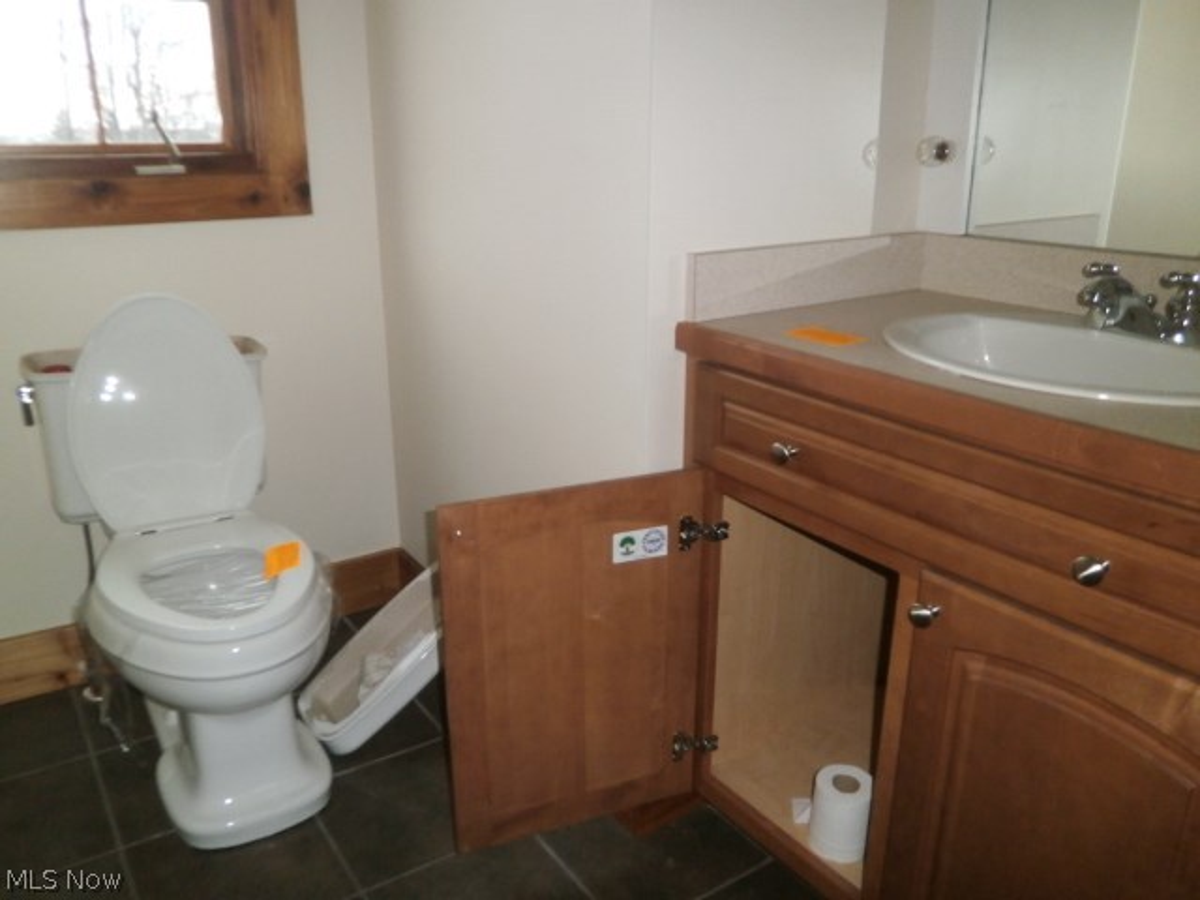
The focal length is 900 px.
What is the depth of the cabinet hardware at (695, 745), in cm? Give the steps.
Opposite edges: (670, 746), (718, 746)
Physical size: about 8.0 cm
Size in the image = 718 - 670 = 48 px
Distance = focal length * physical size / size in the image = 900 * 8.0 / 48 = 150.0 cm
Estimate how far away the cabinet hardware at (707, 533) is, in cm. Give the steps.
Opposite edges: (677, 533), (729, 533)
Physical size: about 8.0 cm
Size in the image = 729 - 677 = 52 px
Distance = focal length * physical size / size in the image = 900 * 8.0 / 52 = 138.5 cm
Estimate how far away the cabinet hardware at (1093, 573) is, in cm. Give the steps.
Opposite edges: (1070, 570), (1109, 570)
Physical size: about 3.8 cm
Size in the image = 1109 - 1070 = 39 px
Distance = focal length * physical size / size in the image = 900 * 3.8 / 39 = 87.7 cm
